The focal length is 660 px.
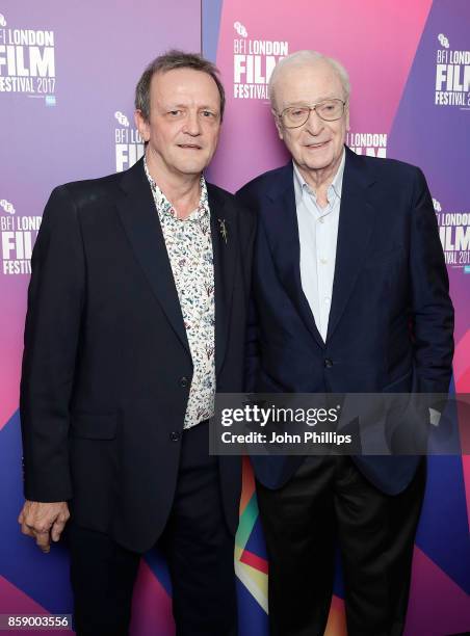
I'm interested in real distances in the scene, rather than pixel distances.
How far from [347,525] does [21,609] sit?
4.21 feet

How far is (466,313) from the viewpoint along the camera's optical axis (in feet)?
8.46

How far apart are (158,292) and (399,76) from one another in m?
1.34

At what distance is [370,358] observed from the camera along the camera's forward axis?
1.92 meters

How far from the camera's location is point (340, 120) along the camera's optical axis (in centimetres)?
192

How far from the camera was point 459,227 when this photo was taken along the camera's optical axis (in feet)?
8.30

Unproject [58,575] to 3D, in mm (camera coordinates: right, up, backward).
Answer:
(-652, -952, -2428)

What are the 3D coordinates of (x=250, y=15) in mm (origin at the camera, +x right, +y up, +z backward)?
(52, 1053, -2279)

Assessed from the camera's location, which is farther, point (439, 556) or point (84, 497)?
point (439, 556)

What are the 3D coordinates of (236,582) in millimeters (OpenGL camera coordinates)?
(6, -1012, -2510)

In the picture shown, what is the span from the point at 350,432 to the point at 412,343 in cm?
37

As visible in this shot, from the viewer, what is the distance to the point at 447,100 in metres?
2.46

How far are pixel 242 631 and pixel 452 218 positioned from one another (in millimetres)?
1797

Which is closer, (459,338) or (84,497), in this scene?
(84,497)

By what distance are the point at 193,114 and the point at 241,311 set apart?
22.2 inches

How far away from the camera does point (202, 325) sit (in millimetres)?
1800

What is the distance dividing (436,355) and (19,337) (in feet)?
4.61

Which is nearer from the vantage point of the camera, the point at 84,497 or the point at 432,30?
the point at 84,497

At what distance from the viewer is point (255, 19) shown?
2.28 meters

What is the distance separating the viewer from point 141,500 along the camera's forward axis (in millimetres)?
1788

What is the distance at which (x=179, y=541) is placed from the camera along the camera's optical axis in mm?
2021
